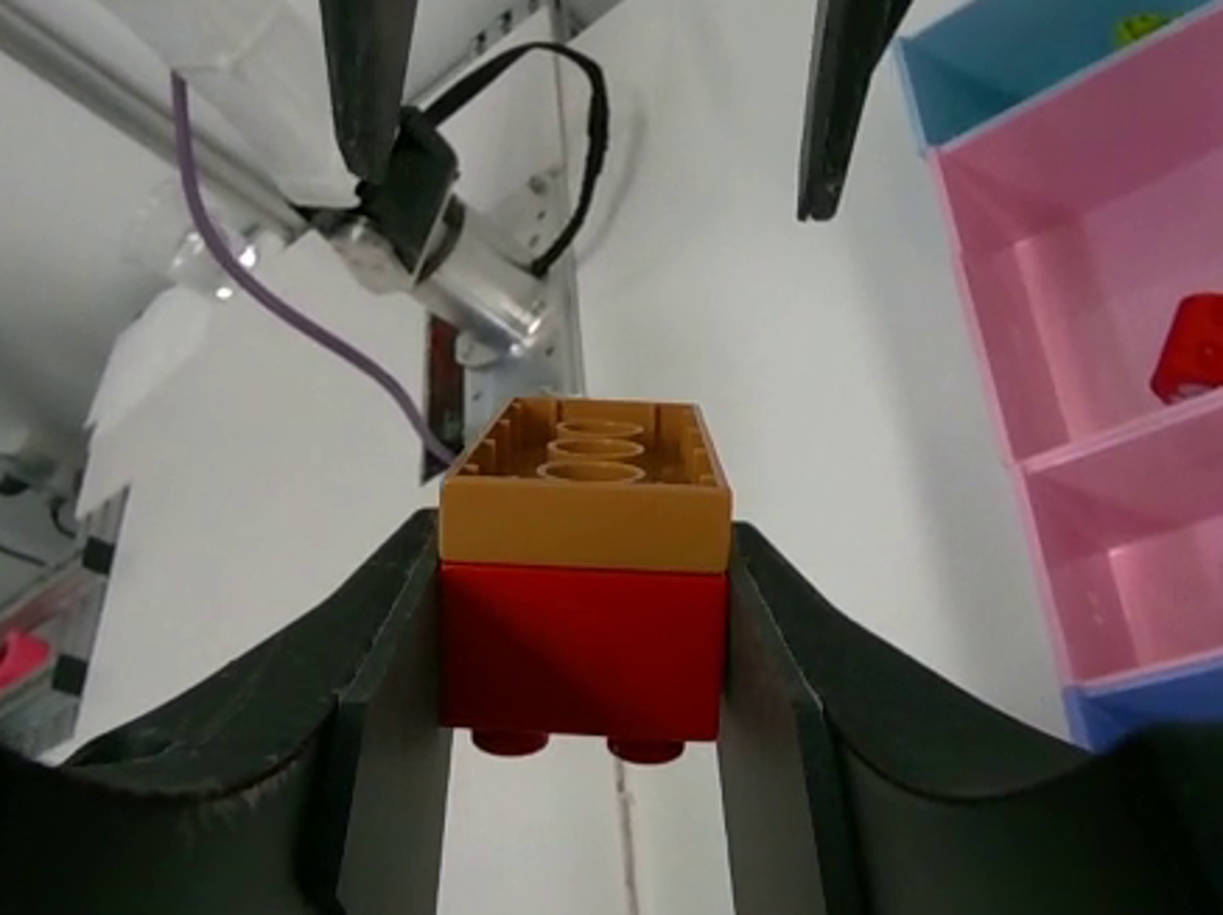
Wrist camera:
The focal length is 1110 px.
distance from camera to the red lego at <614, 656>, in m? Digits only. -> 0.12
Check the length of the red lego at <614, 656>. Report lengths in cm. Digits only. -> 3
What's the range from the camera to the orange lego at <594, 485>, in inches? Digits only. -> 5
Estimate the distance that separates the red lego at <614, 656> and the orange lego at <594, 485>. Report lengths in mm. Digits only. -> 19
